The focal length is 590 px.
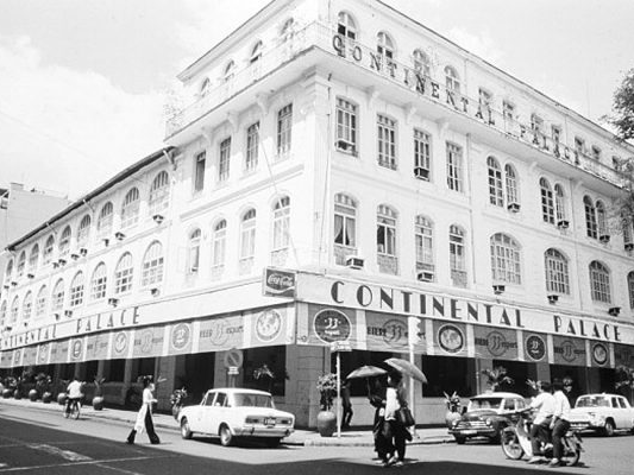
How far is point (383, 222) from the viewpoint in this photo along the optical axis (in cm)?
2136

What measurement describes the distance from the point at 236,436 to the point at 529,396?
16.2 metres

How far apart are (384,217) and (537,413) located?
35.4 feet

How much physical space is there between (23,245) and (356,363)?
36.4 meters

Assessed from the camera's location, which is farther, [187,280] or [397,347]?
[187,280]

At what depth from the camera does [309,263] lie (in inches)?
737

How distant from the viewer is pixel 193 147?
26419 millimetres

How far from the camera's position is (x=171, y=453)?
12179 mm

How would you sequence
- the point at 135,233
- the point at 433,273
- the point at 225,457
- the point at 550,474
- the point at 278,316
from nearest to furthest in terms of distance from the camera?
the point at 550,474
the point at 225,457
the point at 278,316
the point at 433,273
the point at 135,233

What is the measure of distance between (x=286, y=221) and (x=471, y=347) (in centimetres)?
855

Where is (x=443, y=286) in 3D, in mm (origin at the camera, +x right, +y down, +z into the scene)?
(4742, 1857, 22195)

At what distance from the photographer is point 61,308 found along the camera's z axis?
37238mm

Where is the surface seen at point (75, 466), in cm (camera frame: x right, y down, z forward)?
(-403, 382, 989)

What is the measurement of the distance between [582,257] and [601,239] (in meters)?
2.54

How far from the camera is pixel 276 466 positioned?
1050cm

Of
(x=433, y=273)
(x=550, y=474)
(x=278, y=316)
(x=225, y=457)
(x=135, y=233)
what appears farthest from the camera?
(x=135, y=233)

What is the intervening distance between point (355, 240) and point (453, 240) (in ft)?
17.2

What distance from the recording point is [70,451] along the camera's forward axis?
1171 centimetres

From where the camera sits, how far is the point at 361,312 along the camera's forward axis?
19.1 meters

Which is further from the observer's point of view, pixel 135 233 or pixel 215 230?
pixel 135 233

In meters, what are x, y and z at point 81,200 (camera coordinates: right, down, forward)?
(-14.24, -2.26, 35.79)

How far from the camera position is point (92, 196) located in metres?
34.9

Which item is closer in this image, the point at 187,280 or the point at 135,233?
the point at 187,280
